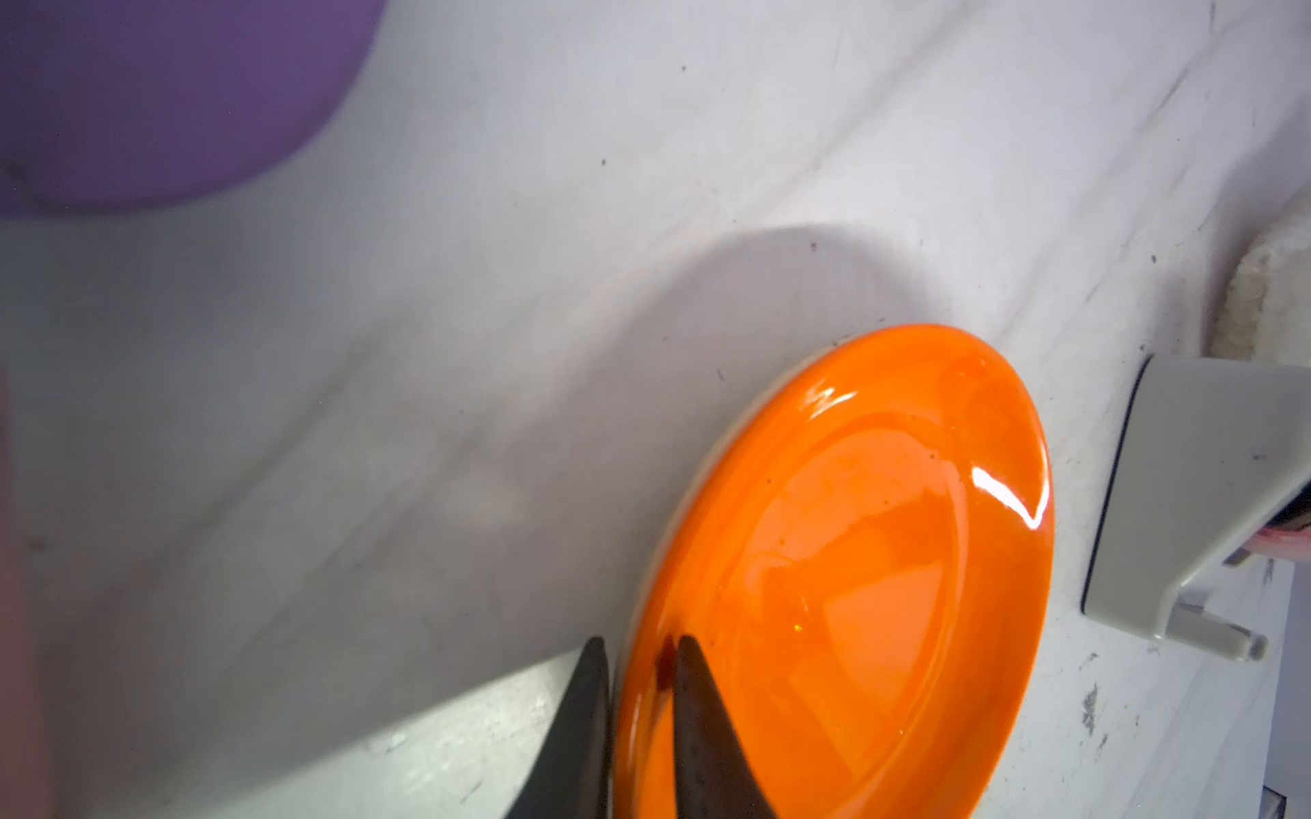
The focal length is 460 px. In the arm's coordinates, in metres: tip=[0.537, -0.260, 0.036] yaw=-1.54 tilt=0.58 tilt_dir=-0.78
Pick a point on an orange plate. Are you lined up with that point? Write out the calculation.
Orange plate: pixel (853, 578)
Going straight down, the gripper lands at: (649, 661)
Gap right in the picture ≈ 0.065 m
Gap up in the picture ≈ 0.001 m
Picture right, in the arm's axes = (cos(yaw), sin(yaw)) = (cos(-1.54), sin(-1.54)) = (0.031, -1.000)
Picture up, in the arm's axes = (-sin(yaw), cos(yaw)) = (1.000, 0.031)
Move = gap right × picture right + gap up × picture up = 0.065 × (0.031, -1.000) + 0.001 × (1.000, 0.031) = (0.003, -0.065) m
Goal = tip + move = (0.537, -0.260) + (0.003, -0.065) = (0.540, -0.325) m
Length of the move = √(0.003² + (-0.065)²) = 0.065 m
Lined up (within 0.02 m)? 0.065 ≥ 0.02, so no
